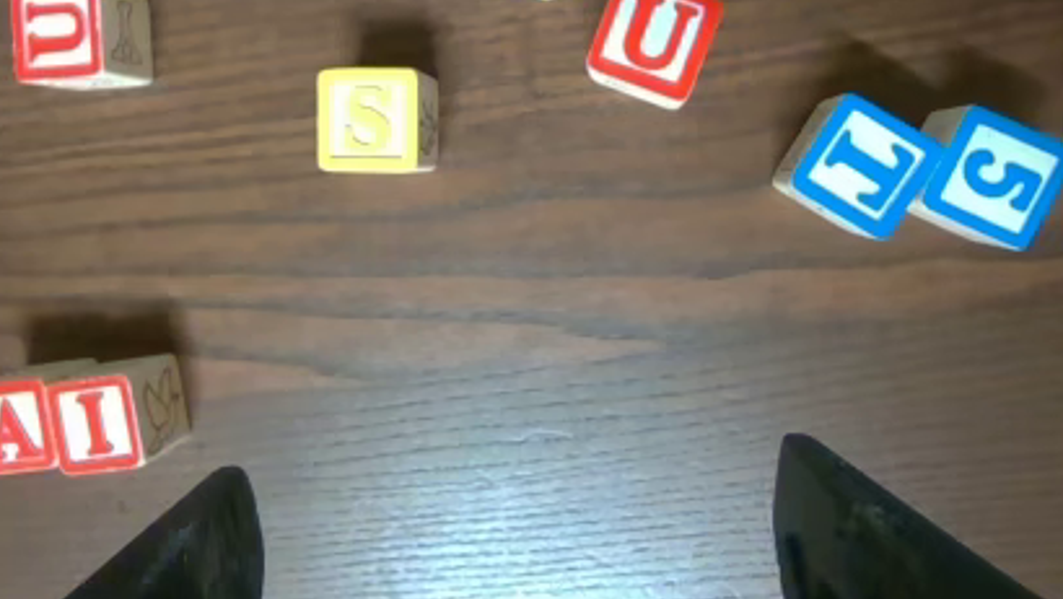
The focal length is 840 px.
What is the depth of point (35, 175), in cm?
29.6
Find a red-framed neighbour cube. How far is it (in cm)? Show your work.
Position in the image: (652, 42)
Edges: (604, 20), (706, 59)
Span in pixels = √((706 - 604)² + (59 - 20)²) = 109 px
Actual span ≈ 3.0 cm
Depth = focal length × actual span / span in pixels = 840 × 3.0 / 109 = 23.1 cm
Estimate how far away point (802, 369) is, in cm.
26.1
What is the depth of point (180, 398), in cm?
29.0
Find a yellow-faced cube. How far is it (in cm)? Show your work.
Position in the image: (377, 102)
Edges: (378, 68), (378, 172)
Span in pixels = 172 - 68 = 104 px
Actual span ≈ 3.0 cm
Depth = focal length × actual span / span in pixels = 840 × 3.0 / 104 = 24.2 cm
